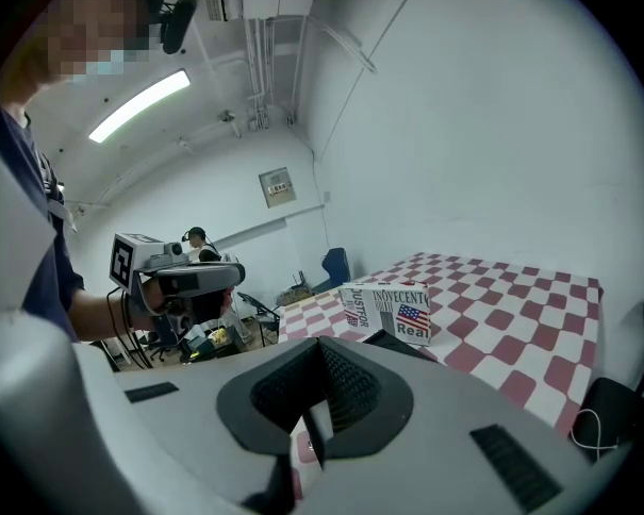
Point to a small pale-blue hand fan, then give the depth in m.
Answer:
I don't see a small pale-blue hand fan.
dist the newspaper-print box near (390, 311) to the spot at pixel (303, 235) (m)?
Answer:
It comes to 2.30 m.
